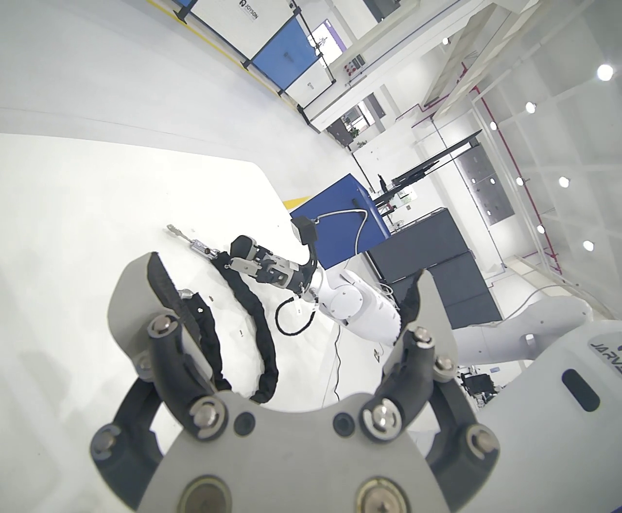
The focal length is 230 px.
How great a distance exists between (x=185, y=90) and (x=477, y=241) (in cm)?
668.9

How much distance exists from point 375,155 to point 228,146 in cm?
561.1

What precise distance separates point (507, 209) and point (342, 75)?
4882 mm

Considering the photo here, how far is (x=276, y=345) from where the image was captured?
0.473m

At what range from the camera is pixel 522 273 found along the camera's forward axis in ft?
17.494

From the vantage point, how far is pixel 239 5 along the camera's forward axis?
2772 millimetres

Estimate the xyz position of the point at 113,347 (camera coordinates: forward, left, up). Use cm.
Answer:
(24.9, 20.4, -9.7)

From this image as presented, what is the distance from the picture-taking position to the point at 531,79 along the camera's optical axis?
11.974 feet

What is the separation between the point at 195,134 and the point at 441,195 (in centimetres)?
592.5

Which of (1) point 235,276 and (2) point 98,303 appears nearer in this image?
(2) point 98,303

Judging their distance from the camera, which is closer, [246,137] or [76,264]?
[76,264]

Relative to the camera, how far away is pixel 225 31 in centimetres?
299.0

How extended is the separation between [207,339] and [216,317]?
54mm

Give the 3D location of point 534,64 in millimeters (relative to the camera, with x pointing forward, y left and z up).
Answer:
(3424, -4044, 3324)

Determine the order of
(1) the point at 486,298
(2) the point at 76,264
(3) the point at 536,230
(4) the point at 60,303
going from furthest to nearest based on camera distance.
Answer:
1. (3) the point at 536,230
2. (1) the point at 486,298
3. (2) the point at 76,264
4. (4) the point at 60,303

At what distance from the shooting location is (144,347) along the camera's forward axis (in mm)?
77

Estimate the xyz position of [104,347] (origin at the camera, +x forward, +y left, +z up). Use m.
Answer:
(0.241, 0.209, -0.095)

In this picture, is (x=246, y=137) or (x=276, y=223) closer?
(x=276, y=223)

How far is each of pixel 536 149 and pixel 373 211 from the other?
5.764m

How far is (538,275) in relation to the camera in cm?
516.2

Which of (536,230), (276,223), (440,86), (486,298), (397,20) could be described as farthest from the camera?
(440,86)

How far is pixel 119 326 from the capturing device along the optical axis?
0.250 ft

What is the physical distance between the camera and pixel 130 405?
74 mm
